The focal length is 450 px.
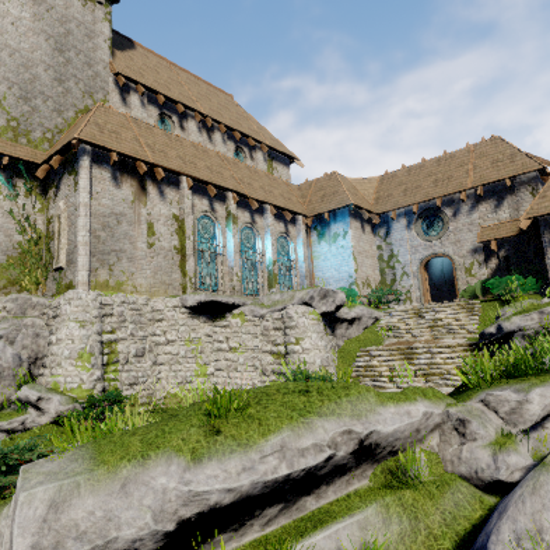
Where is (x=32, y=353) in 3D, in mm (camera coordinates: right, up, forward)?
(-8432, -2720, 14907)

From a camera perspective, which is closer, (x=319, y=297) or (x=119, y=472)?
(x=119, y=472)

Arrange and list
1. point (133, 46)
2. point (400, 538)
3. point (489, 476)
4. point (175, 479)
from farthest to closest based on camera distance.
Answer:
1. point (133, 46)
2. point (489, 476)
3. point (400, 538)
4. point (175, 479)

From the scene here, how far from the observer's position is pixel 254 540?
6.67 metres

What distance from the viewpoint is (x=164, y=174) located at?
19.9m

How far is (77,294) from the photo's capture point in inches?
598

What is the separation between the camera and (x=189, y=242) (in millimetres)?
19802

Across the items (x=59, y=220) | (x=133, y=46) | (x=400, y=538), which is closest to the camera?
(x=400, y=538)

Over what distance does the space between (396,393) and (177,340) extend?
1147cm

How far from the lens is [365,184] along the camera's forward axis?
30267 mm

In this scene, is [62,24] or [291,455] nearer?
[291,455]

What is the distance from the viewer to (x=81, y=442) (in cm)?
689

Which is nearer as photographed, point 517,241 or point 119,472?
point 119,472

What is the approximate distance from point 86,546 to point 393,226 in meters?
25.0

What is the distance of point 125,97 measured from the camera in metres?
22.6

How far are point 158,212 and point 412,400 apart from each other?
47.8 ft

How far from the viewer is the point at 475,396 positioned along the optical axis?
7957 millimetres

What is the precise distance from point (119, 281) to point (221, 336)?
463cm

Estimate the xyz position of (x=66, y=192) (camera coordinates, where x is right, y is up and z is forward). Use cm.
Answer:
(-833, 328, 1721)

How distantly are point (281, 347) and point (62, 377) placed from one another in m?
7.94

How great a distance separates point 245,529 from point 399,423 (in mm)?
2888

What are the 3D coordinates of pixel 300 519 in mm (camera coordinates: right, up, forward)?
(358, -3741, 6884)

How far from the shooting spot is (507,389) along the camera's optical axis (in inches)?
308
